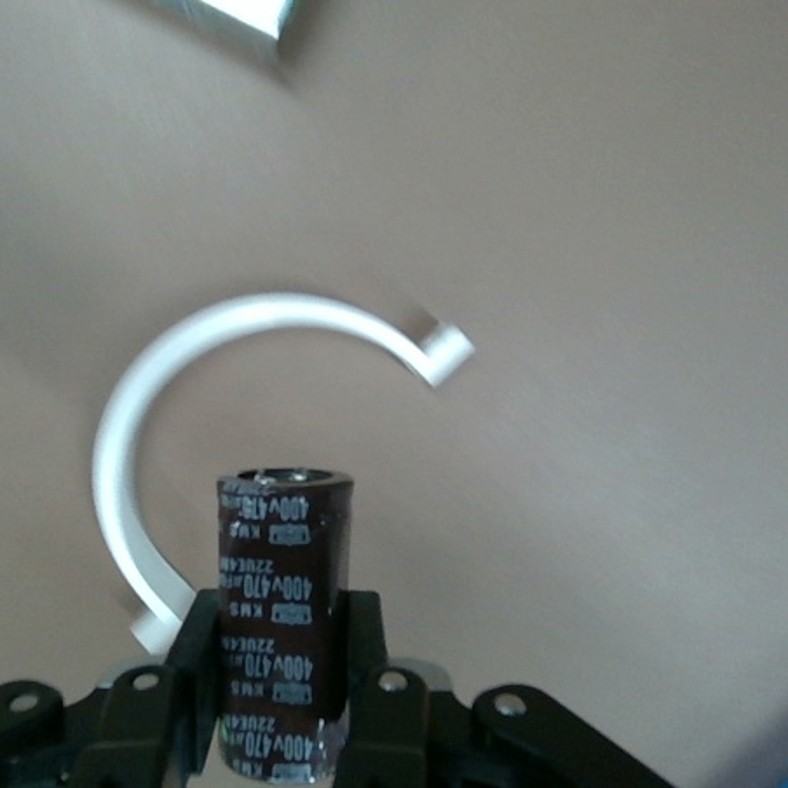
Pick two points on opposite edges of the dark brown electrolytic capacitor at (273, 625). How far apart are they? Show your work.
Real size ≈ 2.6 cm
Endpoints: (220, 625), (344, 625)
Apparent size = 344 − 220 = 124 px
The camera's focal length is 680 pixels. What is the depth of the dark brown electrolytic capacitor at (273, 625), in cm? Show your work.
Depth = focal length × real size / apparent size = 680 × 2.6 / 124 = 14.3 cm
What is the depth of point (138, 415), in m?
0.296
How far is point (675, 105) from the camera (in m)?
0.298
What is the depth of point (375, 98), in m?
0.289
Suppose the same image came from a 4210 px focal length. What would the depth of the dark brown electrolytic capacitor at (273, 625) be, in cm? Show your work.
Depth = focal length × real size / apparent size = 4210 × 2.6 / 124 = 88.3 cm
